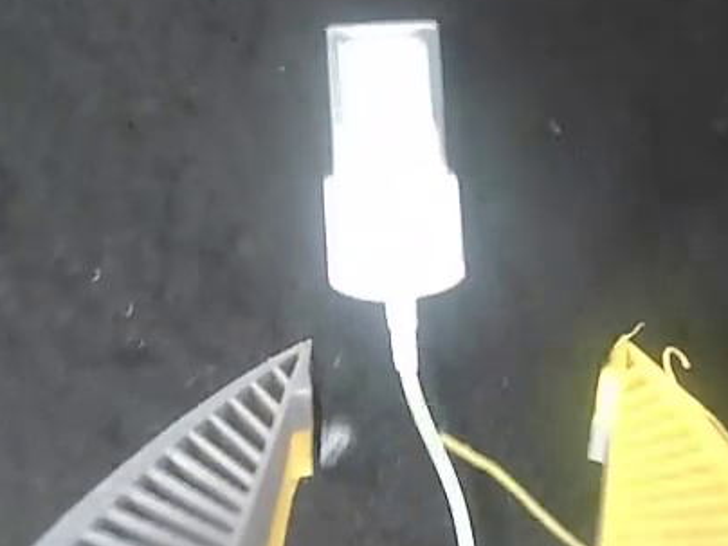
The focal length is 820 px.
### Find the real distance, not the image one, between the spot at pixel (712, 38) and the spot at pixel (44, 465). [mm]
~156 mm

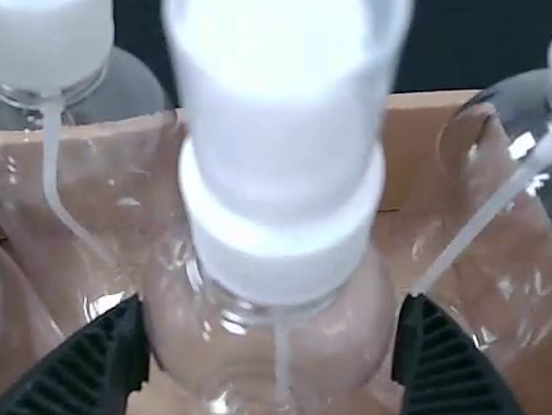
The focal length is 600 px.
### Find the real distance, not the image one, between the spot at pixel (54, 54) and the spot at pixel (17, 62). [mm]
~6 mm

